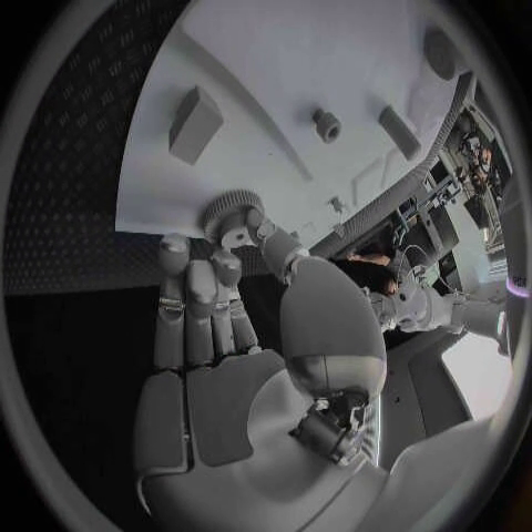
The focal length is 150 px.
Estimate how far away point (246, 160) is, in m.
0.096
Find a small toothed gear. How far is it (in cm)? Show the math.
Pixel: (232, 204)
Opposite edges: (204, 229), (256, 194)
Span in the image = sqrt((256 - 204)**2 + (229 - 194)**2) = 63 px
Real span ~ 5.2 cm
Depth = focal length * real span / span in the image = 150 * 5.2 / 63 = 12.4 cm
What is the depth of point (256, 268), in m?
0.345
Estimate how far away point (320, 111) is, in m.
0.070
